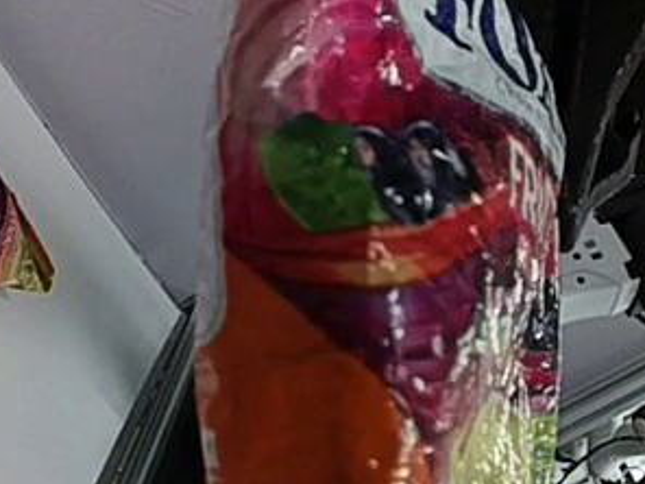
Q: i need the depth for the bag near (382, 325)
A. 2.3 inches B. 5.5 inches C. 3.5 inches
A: A
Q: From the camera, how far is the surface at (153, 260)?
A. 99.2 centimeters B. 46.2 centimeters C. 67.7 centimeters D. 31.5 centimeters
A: C
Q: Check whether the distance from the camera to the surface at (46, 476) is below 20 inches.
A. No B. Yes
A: B
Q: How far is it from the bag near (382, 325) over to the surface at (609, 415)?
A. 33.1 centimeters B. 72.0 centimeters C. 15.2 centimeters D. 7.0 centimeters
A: B
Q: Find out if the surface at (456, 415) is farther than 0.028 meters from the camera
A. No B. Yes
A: B
